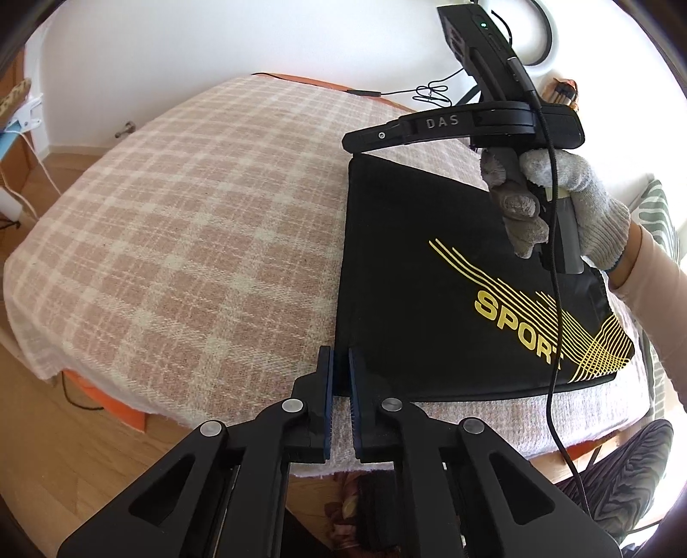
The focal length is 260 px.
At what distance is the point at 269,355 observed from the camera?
0.406ft

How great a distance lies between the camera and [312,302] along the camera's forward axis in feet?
0.481

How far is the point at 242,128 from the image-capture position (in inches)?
9.53

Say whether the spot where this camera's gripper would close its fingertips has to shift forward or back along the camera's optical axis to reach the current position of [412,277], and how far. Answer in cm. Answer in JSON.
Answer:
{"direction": "forward", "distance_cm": 3.9}

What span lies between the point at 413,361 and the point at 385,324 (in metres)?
0.026

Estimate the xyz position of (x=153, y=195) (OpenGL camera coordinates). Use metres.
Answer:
(-0.146, 0.070, -0.161)

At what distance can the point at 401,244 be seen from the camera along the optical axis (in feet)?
0.601

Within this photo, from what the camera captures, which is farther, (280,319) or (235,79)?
(235,79)

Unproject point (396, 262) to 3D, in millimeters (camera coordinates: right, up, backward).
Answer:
(38, 15, -172)

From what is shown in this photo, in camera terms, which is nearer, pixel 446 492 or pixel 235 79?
pixel 446 492

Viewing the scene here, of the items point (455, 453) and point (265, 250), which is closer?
point (455, 453)

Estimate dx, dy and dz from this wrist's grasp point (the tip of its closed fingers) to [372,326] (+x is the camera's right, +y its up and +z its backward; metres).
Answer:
(0.018, 0.012, -0.011)

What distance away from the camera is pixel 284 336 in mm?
131

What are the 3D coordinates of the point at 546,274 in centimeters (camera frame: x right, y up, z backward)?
(22.8, 1.1, -22.4)

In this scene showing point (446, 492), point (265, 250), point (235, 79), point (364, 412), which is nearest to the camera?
point (446, 492)

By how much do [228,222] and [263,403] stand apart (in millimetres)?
117

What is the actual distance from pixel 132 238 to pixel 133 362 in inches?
3.44

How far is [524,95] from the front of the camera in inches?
3.74

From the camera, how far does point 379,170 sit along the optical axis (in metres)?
0.226

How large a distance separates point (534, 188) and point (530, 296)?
0.108 metres

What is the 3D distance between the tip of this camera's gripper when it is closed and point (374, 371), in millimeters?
21

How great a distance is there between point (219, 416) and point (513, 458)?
116 mm

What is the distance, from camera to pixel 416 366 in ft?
0.441

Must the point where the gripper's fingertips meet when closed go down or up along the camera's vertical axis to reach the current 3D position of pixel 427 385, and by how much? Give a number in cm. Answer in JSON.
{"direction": "down", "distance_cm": 2.0}

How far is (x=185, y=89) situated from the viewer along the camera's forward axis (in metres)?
0.481

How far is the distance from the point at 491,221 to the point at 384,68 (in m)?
0.461

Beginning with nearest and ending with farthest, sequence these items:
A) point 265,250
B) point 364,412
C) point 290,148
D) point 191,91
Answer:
1. point 364,412
2. point 265,250
3. point 290,148
4. point 191,91
